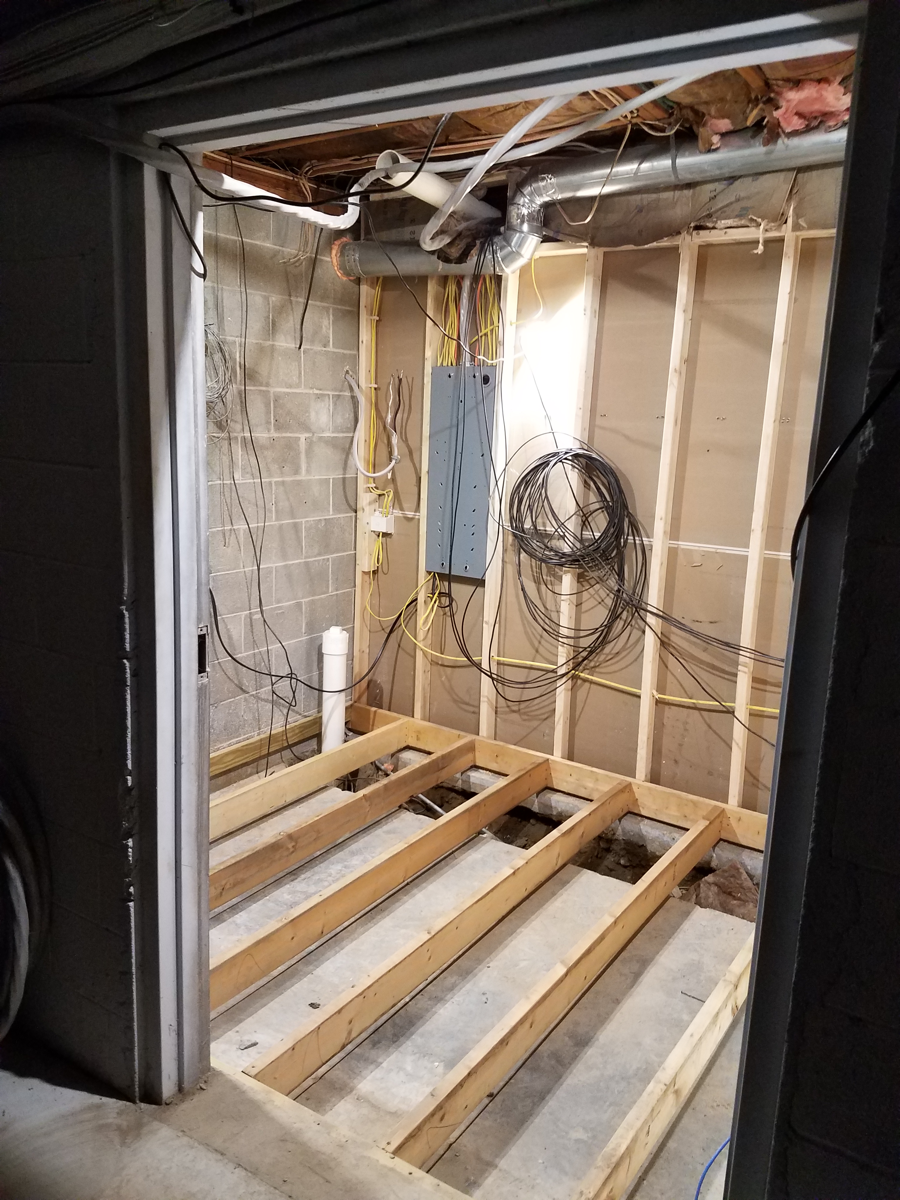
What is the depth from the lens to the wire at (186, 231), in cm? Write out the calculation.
Opposite edges: (170, 174), (201, 278)
Real span across the line of sight ≈ 20.7 cm
Span in the image = sqrt((201 - 170)^2 + (278 - 174)^2) = 109 px
Focal length ≈ 900 px
Depth = focal length * real span / span in the image = 900 * 20.7 / 109 = 170.9 cm
